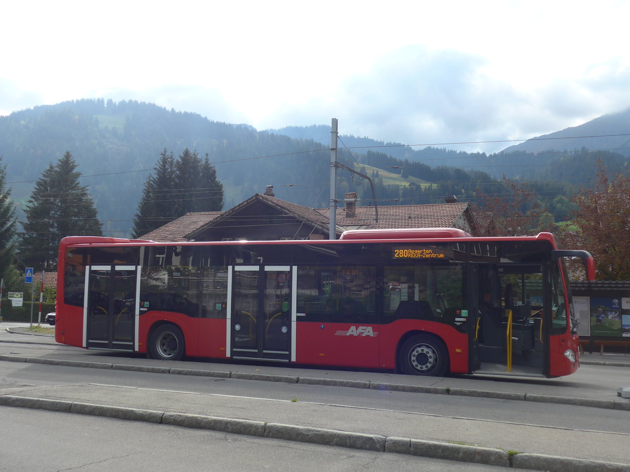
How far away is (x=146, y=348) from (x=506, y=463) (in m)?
10.9

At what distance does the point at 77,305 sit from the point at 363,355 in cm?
811

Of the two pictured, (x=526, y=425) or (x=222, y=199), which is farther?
(x=222, y=199)

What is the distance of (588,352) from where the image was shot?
66.8ft

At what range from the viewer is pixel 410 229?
13.1 m

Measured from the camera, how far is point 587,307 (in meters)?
20.2

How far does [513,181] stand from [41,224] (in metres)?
53.7

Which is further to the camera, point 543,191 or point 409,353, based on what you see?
point 543,191

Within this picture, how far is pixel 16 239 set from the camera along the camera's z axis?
60.2 metres

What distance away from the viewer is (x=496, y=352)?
11.7 metres

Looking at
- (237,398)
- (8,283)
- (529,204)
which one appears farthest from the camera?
(8,283)

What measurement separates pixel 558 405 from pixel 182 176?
2776 inches

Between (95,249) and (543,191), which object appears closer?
(95,249)

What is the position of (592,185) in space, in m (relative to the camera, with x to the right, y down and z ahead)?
(13.39, -2.46, 27.63)

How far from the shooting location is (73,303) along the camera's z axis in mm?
15629

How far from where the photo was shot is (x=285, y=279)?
44.1ft

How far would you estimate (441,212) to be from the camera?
39099mm

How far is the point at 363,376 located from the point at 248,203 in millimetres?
26419

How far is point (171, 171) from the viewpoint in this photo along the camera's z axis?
74909mm

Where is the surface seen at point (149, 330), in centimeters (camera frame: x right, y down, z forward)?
(-423, 242, 1465)

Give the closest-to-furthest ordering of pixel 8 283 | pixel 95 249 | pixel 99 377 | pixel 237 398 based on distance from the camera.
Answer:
pixel 237 398 < pixel 99 377 < pixel 95 249 < pixel 8 283

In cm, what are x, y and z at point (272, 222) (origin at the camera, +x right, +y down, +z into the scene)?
(-278, -86, 3718)

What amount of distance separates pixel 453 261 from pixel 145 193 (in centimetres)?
6466
